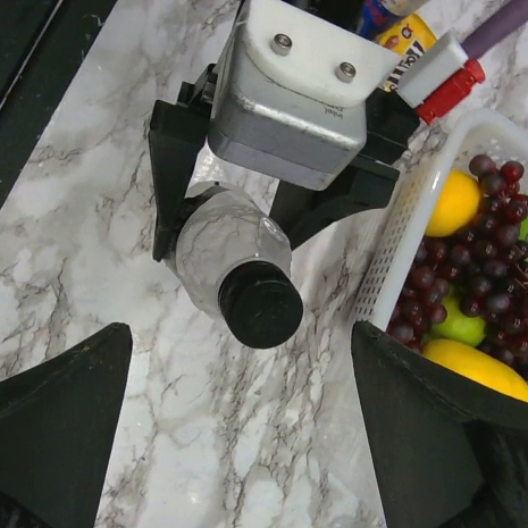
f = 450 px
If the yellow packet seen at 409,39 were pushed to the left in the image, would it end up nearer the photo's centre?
Yes

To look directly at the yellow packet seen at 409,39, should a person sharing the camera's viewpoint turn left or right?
Right

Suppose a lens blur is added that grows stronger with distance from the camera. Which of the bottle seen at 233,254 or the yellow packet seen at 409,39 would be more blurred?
The yellow packet

